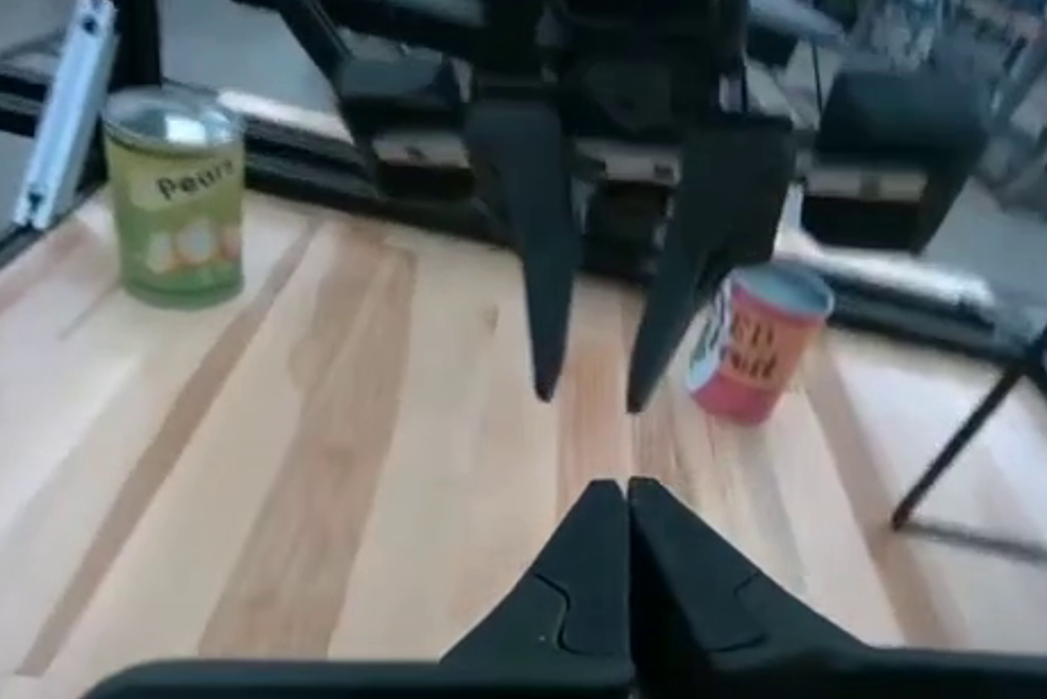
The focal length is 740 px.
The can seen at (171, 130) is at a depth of 379 millimeters.
